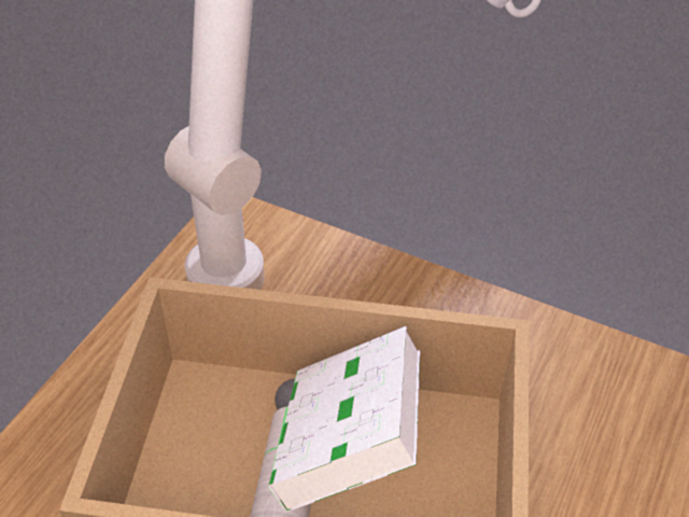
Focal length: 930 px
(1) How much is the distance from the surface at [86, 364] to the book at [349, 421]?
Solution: Close to 361 mm.
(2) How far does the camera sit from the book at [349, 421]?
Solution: It's about 785 mm away.
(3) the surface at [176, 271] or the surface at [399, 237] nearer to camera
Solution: The surface at [176, 271] is the nearer one.
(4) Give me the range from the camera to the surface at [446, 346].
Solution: It's roughly 927 mm from the lens.
